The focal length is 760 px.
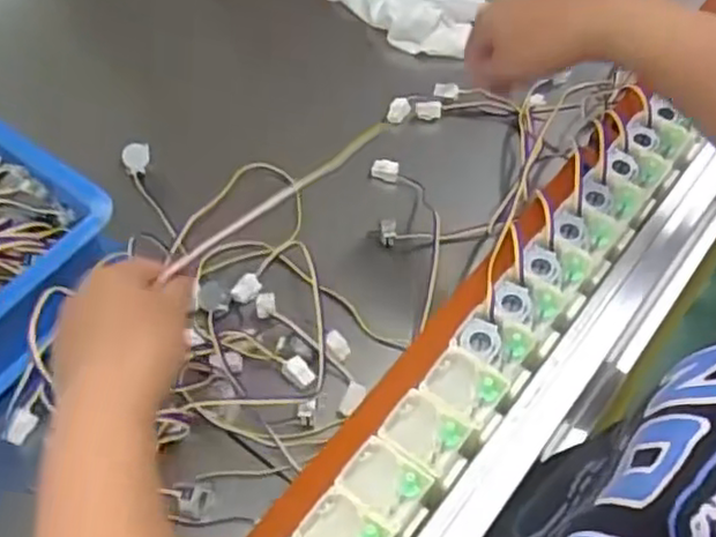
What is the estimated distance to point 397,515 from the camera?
0.41 meters

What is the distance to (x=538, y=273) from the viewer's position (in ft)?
1.63

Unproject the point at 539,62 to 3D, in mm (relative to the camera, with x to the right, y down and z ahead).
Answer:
(120, -136, 497)

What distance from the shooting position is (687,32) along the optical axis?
454mm

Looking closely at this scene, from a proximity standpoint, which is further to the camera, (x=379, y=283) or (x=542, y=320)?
(x=379, y=283)

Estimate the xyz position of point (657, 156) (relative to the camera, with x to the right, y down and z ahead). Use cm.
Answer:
(21.5, -8.1, 53.4)

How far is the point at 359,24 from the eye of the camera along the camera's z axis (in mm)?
868

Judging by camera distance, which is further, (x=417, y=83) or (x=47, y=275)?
(x=417, y=83)

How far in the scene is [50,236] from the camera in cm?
59.7

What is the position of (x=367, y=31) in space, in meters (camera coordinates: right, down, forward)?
(0.011, -0.267, 0.859)

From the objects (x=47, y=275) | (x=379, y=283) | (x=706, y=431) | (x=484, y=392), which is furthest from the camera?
(x=379, y=283)

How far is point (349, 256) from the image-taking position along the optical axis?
2.397ft

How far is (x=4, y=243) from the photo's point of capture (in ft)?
1.85

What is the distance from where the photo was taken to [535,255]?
0.50 metres

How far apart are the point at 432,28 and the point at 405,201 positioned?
205mm

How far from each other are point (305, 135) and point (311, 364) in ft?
1.43

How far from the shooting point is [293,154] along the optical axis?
0.96 meters

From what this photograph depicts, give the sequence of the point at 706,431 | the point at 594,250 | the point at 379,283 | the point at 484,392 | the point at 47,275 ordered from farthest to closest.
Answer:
the point at 379,283 > the point at 47,275 > the point at 594,250 > the point at 484,392 > the point at 706,431

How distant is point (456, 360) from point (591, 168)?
18.2 cm

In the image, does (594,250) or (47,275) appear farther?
(47,275)

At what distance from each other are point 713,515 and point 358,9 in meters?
0.72

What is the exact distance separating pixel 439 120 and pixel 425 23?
119mm
